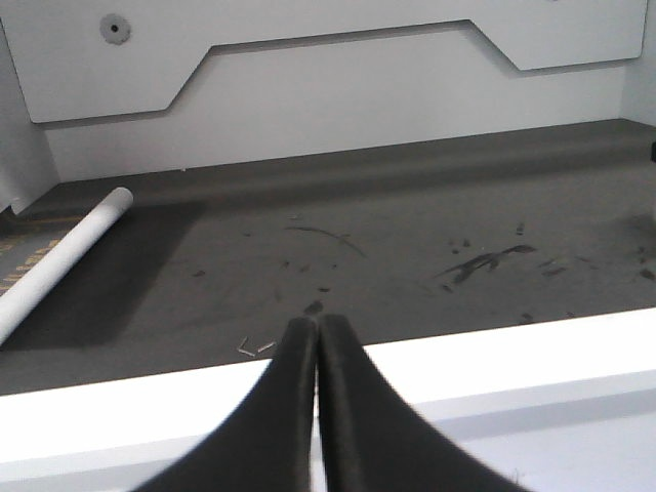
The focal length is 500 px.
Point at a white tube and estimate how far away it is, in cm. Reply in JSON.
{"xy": [31, 289], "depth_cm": 52.5}
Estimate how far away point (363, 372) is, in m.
0.089
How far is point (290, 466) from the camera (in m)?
0.062
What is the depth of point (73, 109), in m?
0.977
